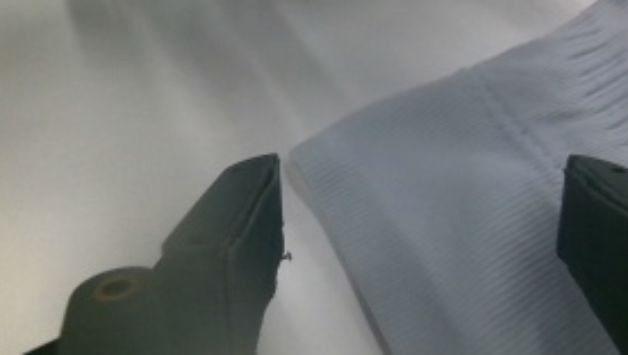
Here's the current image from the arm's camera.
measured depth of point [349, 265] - 13 cm
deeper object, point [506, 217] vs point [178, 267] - Point [506, 217]
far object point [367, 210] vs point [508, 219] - Point [367, 210]
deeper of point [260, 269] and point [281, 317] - Point [281, 317]
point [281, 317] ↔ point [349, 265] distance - 2 cm
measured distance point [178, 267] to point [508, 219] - 6 cm
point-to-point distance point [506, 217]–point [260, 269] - 5 cm
